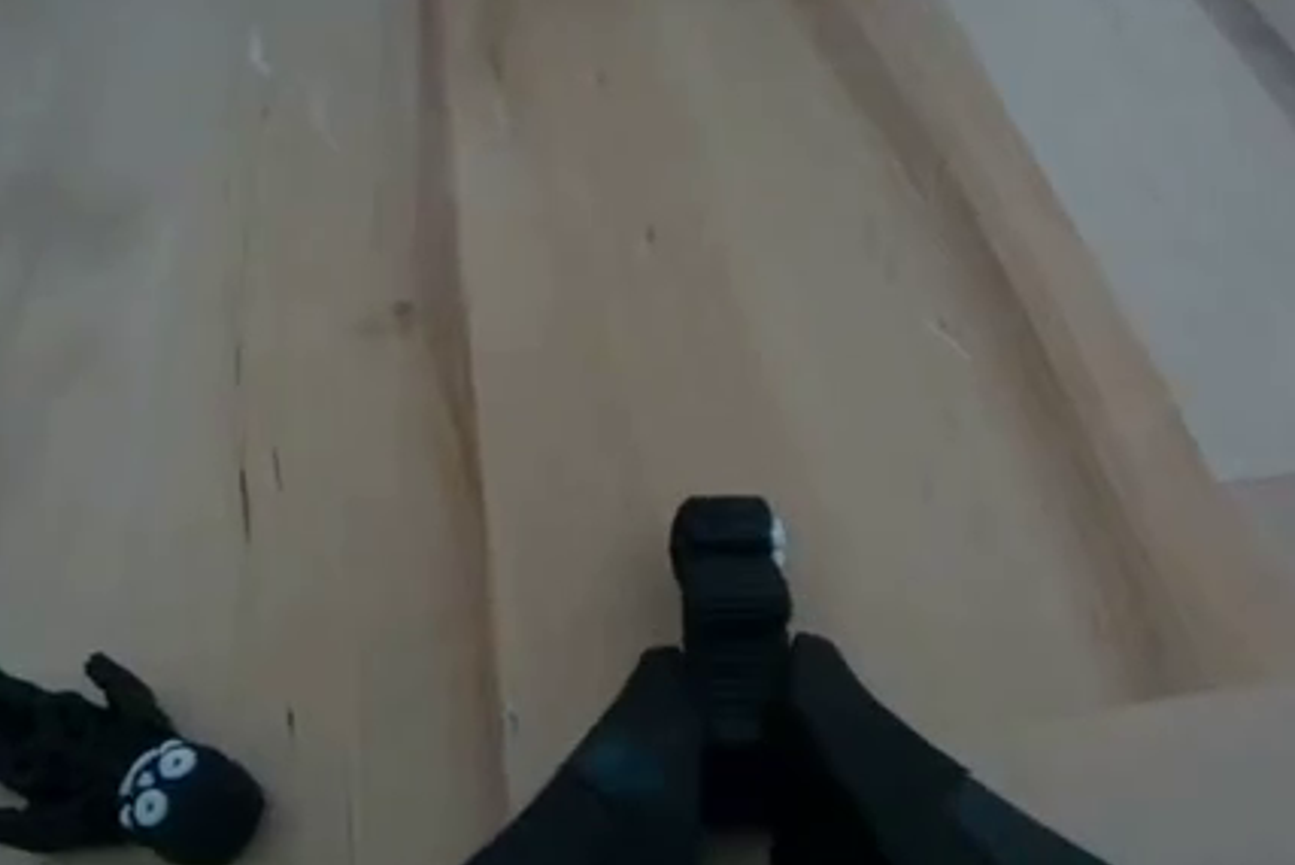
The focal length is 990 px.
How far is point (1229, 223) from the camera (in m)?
0.139
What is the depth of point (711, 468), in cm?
12.3
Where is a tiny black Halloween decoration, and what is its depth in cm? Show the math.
Pixel: (119, 781)
Endpoints: (88, 844), (106, 657)
Size in pixels = √((106 - 88)² + (844 - 657)²) = 188 px
True size ≈ 1.9 cm
Depth = focal length · true size / size in pixels = 990 · 1.9 / 188 = 10.0 cm
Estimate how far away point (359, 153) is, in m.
0.158
